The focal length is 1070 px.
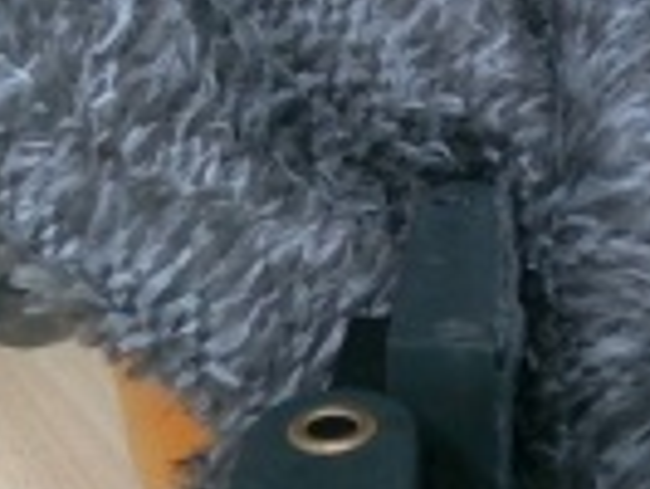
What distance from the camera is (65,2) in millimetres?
98

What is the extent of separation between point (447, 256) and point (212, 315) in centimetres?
2.1

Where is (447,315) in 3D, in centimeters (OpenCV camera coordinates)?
(0.9, 0.5, 7.5)

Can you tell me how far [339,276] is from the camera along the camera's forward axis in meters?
0.090

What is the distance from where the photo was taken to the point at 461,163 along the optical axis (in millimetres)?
92

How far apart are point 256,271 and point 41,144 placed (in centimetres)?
2.2

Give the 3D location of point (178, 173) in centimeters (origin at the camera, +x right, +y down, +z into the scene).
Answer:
(-1.2, -0.6, 9.5)

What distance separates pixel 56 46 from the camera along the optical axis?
0.097 m

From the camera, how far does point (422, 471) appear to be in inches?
2.71

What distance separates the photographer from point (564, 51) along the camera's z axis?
0.298 feet

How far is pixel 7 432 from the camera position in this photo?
22.7cm

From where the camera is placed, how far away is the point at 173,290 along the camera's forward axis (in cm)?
9.3

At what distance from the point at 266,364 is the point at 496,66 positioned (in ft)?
0.104

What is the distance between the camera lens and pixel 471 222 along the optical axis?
0.086 metres

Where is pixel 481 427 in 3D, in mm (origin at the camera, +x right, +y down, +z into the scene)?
(11, 12, 72)

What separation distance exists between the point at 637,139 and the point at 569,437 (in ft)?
0.083
